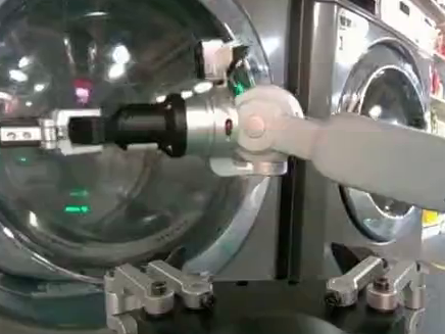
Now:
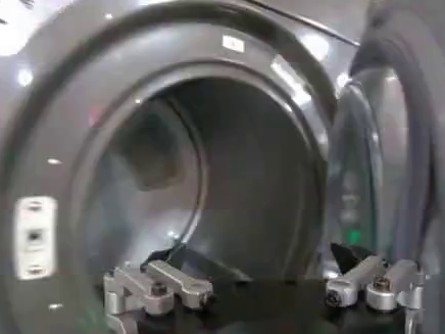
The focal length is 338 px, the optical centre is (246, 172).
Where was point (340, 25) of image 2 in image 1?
out of view
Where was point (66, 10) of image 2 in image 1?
out of view
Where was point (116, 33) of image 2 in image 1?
out of view
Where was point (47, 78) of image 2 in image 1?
out of view
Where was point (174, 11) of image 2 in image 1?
out of view
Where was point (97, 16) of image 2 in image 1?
out of view
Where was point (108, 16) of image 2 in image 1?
out of view
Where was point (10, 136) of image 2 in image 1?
out of view
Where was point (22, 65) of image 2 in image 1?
out of view
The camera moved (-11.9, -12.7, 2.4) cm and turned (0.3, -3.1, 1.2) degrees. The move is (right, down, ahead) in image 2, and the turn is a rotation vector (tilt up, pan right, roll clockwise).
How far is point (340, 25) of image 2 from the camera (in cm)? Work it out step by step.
In image 1: out of view, so can't triangulate
Estimated depth ≈ 61.1 cm
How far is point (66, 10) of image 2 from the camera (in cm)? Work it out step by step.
In image 1: out of view, so can't triangulate
Estimated depth ≈ 34.4 cm
